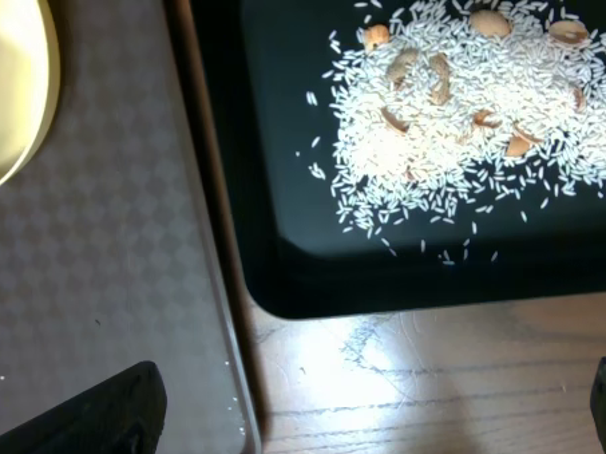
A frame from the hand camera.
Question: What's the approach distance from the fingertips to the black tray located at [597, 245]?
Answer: approx. 0.155 m

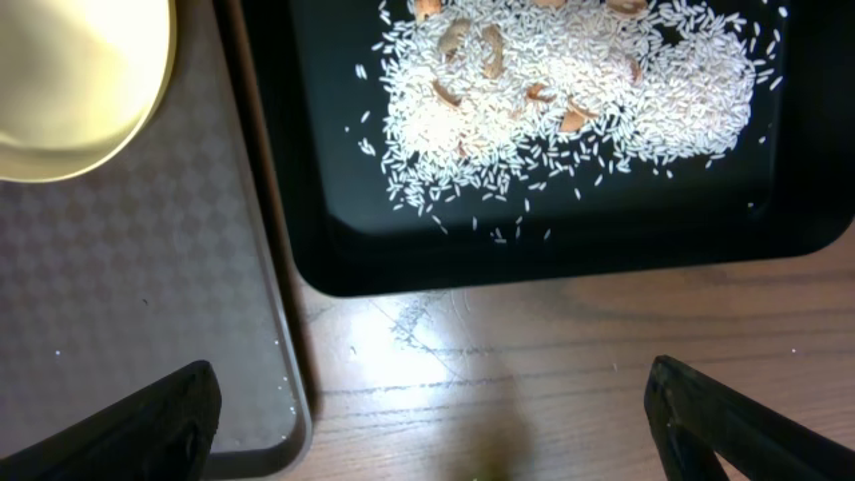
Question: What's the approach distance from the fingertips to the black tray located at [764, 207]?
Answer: approx. 0.154 m

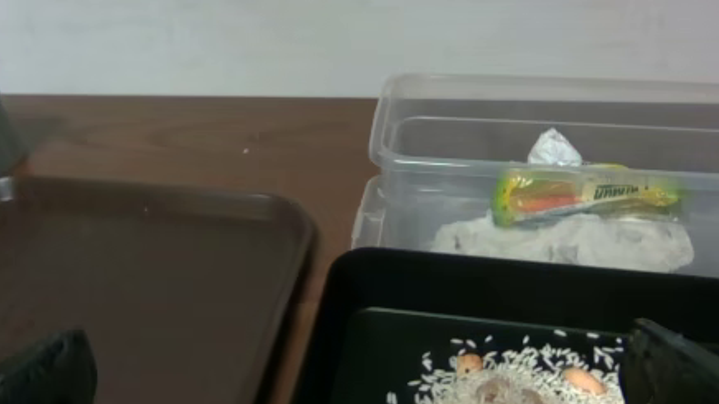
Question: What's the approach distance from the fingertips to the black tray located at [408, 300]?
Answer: approx. 0.193 m

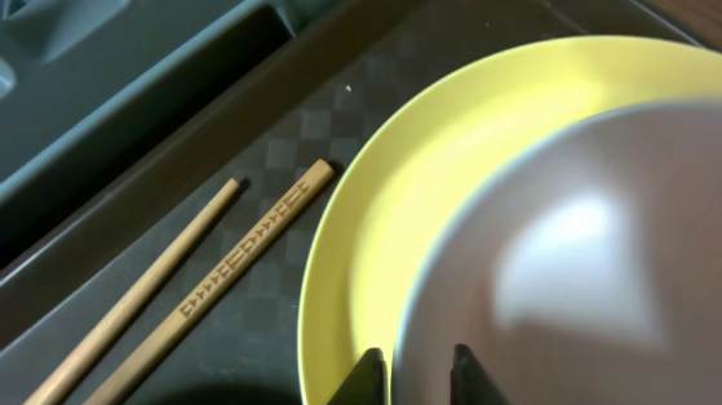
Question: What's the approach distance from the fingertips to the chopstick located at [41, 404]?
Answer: approx. 0.033 m

